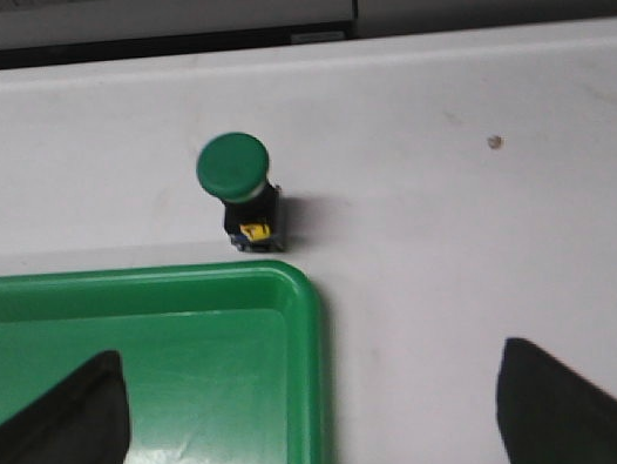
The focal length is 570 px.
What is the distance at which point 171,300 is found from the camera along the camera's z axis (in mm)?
331

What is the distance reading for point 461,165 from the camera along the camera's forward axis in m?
0.362

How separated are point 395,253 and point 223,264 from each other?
10.2 cm

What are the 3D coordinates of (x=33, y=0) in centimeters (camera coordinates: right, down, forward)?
(-18.2, -15.3, 38.6)

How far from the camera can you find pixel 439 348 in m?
0.313

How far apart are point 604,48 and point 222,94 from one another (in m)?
0.262

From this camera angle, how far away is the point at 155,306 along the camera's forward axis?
1.101 ft

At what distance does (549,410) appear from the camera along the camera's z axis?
95 millimetres

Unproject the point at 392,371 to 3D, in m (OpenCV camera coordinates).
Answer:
(0.045, 0.076, 0.311)

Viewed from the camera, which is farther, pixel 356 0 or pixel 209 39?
pixel 209 39

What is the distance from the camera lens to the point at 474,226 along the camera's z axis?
0.342 m

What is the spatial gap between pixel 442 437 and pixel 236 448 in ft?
0.352

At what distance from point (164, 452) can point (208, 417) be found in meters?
0.028

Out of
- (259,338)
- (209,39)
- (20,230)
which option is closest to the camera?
(259,338)

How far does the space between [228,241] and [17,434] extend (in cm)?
27.3

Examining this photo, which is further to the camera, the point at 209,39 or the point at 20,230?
the point at 209,39

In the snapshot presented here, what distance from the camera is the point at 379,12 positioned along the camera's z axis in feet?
1.320

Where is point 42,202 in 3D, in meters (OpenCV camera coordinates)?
(-0.177, -0.020, 0.387)

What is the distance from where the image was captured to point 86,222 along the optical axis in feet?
1.231

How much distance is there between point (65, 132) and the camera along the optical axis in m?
0.412

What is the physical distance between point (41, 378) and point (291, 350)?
0.146m

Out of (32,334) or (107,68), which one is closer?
(32,334)

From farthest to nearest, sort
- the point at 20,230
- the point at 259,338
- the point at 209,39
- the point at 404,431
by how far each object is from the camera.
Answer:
the point at 209,39, the point at 20,230, the point at 259,338, the point at 404,431
